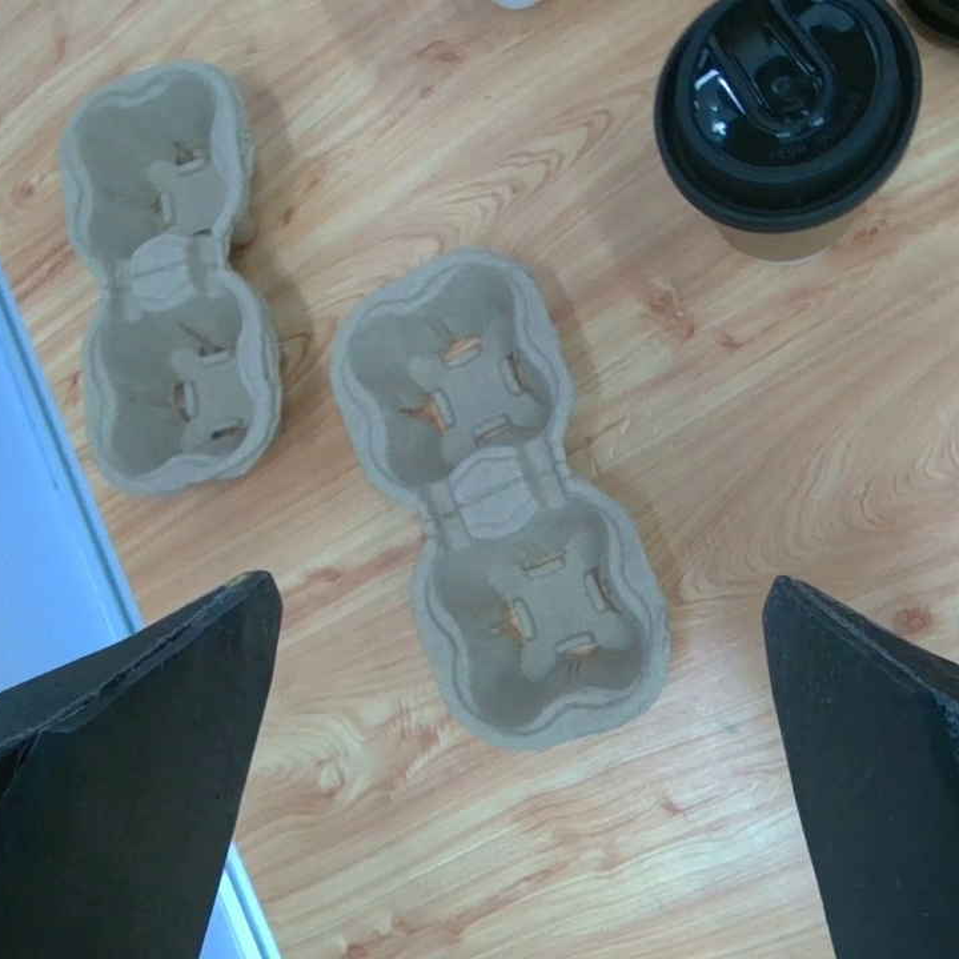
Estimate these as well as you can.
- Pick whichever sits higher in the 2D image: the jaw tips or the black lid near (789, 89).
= the black lid near (789, 89)
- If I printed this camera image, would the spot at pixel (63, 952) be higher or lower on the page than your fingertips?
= lower
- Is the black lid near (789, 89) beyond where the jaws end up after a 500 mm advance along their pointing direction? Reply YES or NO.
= NO
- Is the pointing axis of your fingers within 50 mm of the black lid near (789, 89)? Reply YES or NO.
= NO
